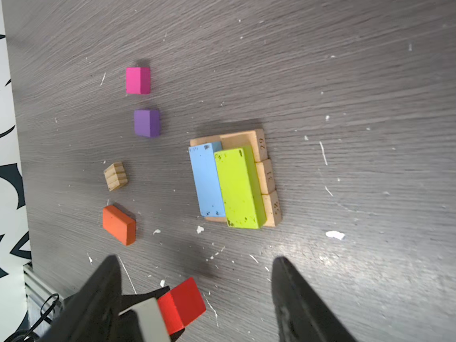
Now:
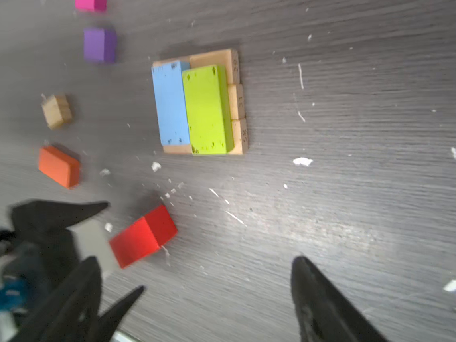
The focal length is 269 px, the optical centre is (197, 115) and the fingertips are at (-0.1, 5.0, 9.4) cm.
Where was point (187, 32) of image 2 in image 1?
[218, 112]
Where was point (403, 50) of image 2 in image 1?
[420, 131]
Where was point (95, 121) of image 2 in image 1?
[147, 186]
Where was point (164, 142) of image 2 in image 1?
[203, 214]
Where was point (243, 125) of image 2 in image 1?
[273, 198]
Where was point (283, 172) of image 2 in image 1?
[318, 244]
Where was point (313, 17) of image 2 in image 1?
[328, 100]
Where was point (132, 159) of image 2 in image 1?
[179, 221]
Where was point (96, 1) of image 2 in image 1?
[142, 87]
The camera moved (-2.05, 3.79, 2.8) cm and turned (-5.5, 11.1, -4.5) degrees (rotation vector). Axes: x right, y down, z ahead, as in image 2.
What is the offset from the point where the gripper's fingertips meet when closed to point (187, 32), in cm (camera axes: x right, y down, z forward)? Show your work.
Match in image 1: (218, 112)
Lens distortion: small, but non-square pixels can throw off triangulation
Estimated depth ≈ 23.1 cm
Right of the camera ≈ -0.9 cm
Down from the camera ≈ -6.6 cm
From the fingertips = (right, down, depth) - fingertips = (-0.9, -6.6, 23.1) - (-0.1, 5.0, 9.4) = (-0.8, -11.6, 13.7) cm
Would the fingertips close on that exact spot? no
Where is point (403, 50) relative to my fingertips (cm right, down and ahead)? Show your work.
Match in image 1: (420, 131)
Lens distortion: small
Corrected for the turn = (420, 131) rotated by (5.5, -11.1, 4.5) degrees = (342, 118)
Disparity in y = 118 - 50 = 68 px
Pixels from centre = 118 - 115 = 3 px
Depth = (focal length × move down - pixels from centre × move ahead) / disparity = (269 × 3.79 - 3 × 2.8) / 68 = (1019.51 - 8.4) / 68 = 1011.11 / 68 = 14.9 cm
Right of the camera ≈ 11.5 cm
Down from the camera ≈ -3.4 cm
From the fingertips = (right, down, depth) - fingertips = (11.5, -3.4, 14.9) - (-0.1, 5.0, 9.4) = (11.6, -8.4, 5.5) cm
Would the fingertips close on that exact spot? no
